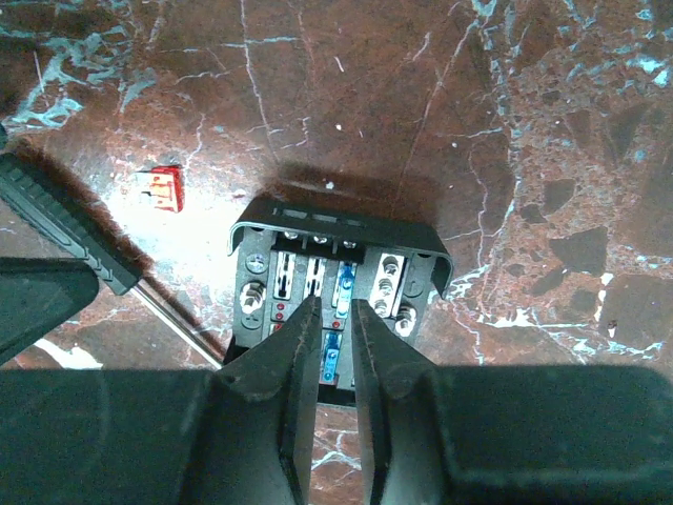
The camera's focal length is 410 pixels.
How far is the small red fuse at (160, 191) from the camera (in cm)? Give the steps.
Physical size: about 1.8 cm
Opposite edges: (157, 168), (163, 209)
Size in the image = sqrt((163 - 157)^2 + (209 - 168)^2) = 41 px
Distance = focal length * physical size / size in the image = 410 * 1.8 / 41 = 18.0 cm
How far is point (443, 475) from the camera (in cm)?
3.3
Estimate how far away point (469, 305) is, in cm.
20.4
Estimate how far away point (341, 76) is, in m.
0.16
